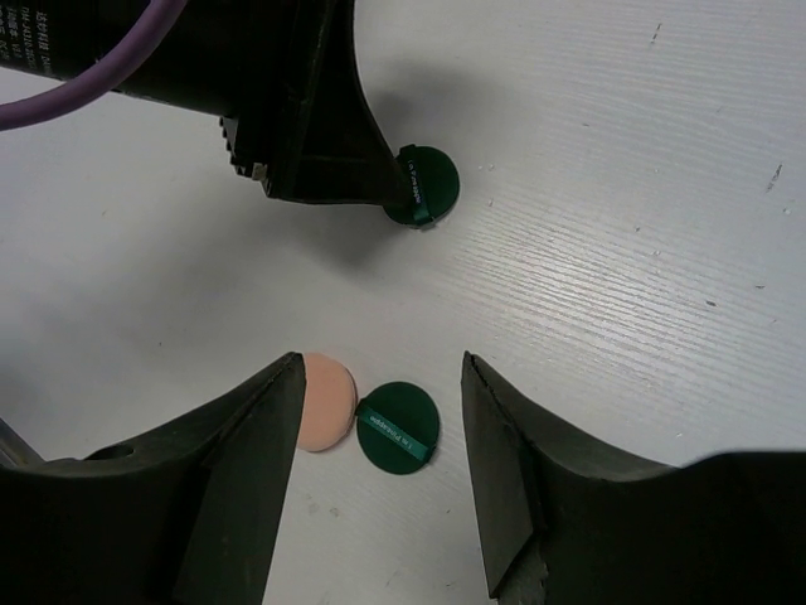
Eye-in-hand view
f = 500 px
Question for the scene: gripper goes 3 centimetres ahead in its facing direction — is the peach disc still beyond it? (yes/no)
yes
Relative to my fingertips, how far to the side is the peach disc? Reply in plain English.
Should be 4.5 centimetres left.
